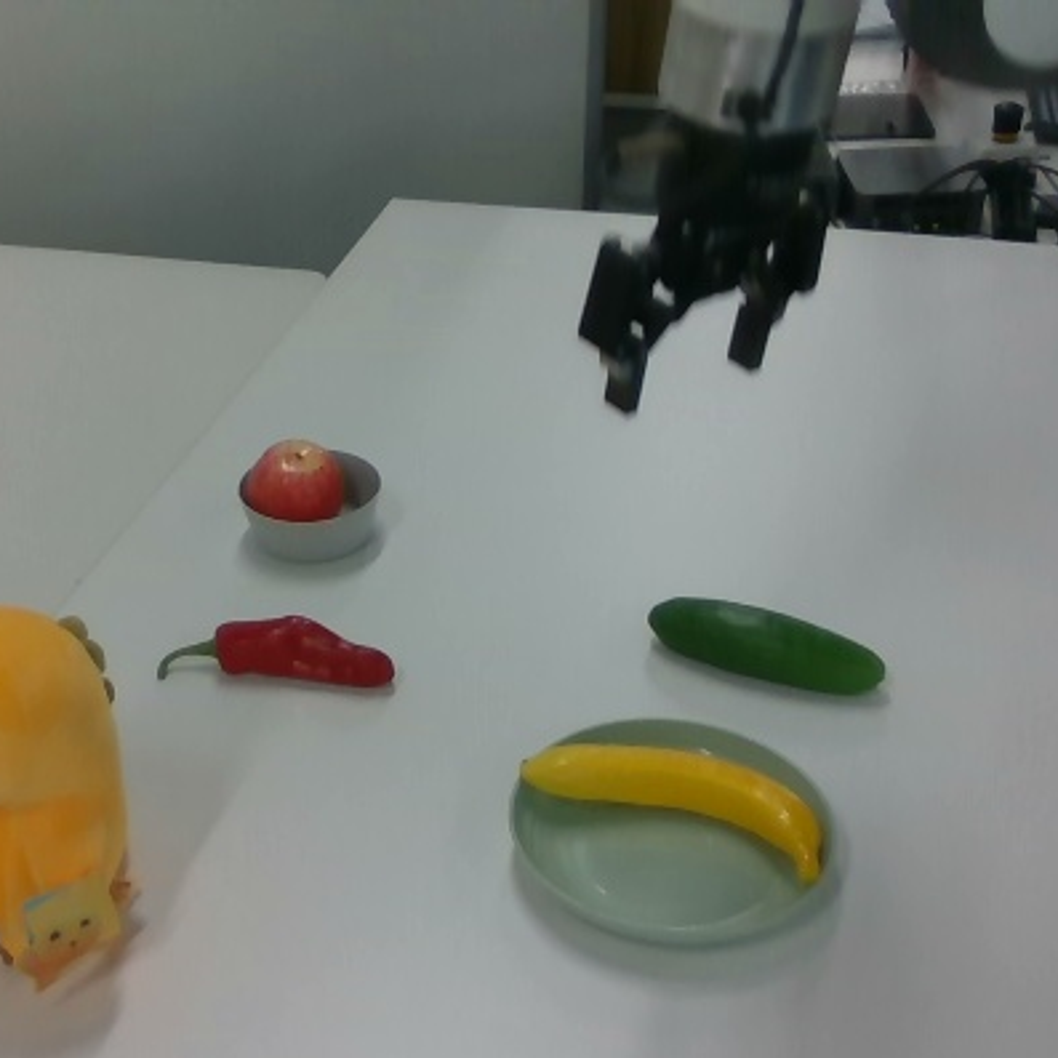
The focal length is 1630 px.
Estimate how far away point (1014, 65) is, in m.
0.68
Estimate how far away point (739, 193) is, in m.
0.81
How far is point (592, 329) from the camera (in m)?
0.87
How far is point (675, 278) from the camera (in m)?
0.86
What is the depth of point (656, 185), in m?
0.85
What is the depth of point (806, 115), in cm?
78.6
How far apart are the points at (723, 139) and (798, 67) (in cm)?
5.2
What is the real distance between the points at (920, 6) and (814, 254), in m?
0.23
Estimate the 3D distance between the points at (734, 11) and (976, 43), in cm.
12.1
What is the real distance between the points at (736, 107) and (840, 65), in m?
0.06
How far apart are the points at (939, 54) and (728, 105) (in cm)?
10.9
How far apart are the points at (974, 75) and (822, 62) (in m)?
0.09
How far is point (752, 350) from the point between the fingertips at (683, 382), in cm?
4.5
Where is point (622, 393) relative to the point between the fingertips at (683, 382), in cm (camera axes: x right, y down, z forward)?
-4.2, 1.1, -3.5
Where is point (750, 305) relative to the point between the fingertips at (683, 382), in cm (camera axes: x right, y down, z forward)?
3.7, -4.3, -0.5
